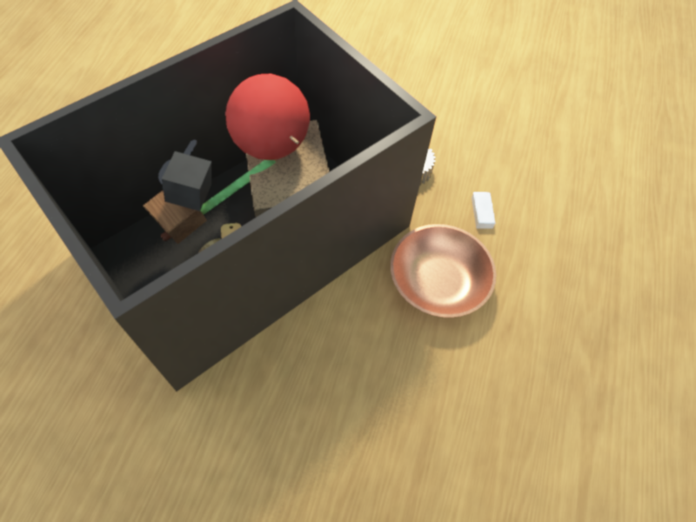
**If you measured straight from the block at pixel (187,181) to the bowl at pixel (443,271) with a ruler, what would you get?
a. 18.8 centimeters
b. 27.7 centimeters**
b.

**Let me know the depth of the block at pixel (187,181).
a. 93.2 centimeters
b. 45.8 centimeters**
b.

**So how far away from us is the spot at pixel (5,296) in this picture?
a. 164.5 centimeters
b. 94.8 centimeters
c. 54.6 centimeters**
c.

